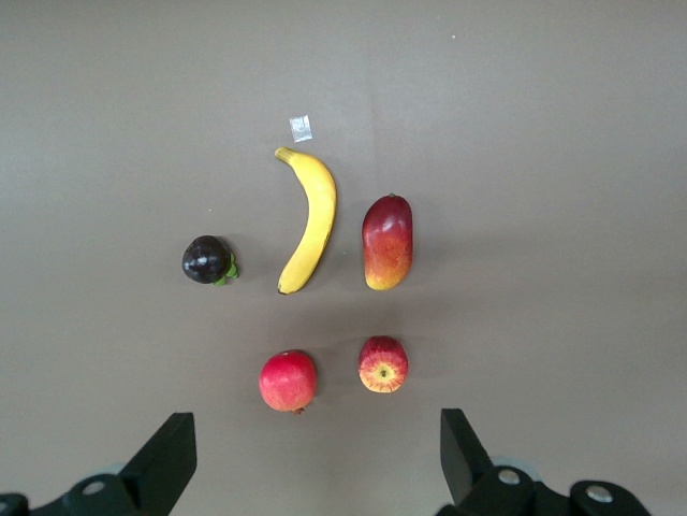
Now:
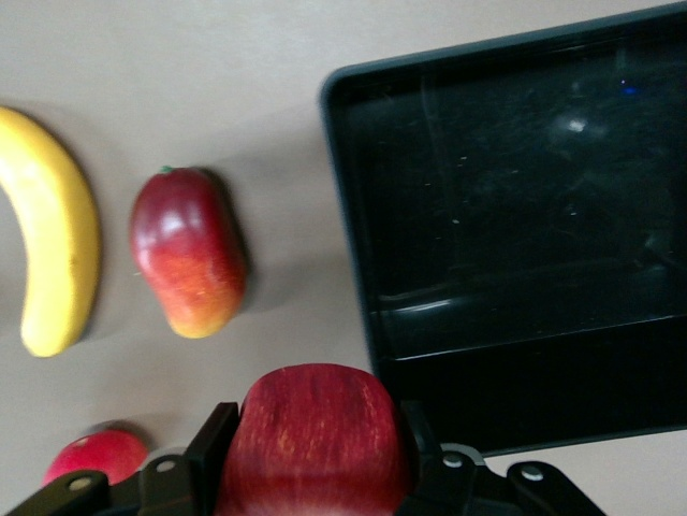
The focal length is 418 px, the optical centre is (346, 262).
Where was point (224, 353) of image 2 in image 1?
[380, 310]
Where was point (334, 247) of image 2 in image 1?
[459, 252]
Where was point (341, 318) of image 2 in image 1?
[455, 297]
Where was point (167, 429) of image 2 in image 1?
[328, 362]
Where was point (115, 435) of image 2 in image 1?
[300, 357]
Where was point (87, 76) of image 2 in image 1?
[353, 147]
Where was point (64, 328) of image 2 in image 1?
[306, 275]
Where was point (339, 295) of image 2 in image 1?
[456, 281]
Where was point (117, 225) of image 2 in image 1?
[342, 223]
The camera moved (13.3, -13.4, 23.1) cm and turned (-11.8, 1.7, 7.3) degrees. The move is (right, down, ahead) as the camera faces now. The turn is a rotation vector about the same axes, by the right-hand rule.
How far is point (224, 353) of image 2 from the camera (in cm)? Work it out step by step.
Match in image 1: (380, 310)
Lens distortion: small
Without the rotation = (380, 310) rotated by (11.8, -1.7, -7.3) degrees = (368, 220)
Parallax in x = 368 − 224 = 144 px
Pixels from centre = 368 − 346 = 22 px
Depth = (focal length × move right − pixels from centre × move ahead) ÷ parallax = (418 × 13.3 − 22 × 23.1) ÷ 144 = (5559.4 − 508.2) ÷ 144 = 5051.2 ÷ 144 = 35.1 cm
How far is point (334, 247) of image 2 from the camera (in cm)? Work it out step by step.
Match in image 1: (459, 252)
Lens distortion: small
Without the rotation = (459, 252) rotated by (11.8, -1.7, -7.3) degrees = (441, 151)
Parallax in x = 441 − 334 = 107 px
Pixels from centre = 441 − 346 = 95 px
Depth = (focal length × move right − pixels from centre × move ahead) ÷ parallax = (418 × 13.3 − 95 × 23.1) ÷ 107 = (5559.4 − 2194.5) ÷ 107 = 3364.9 ÷ 107 = 31.4 cm
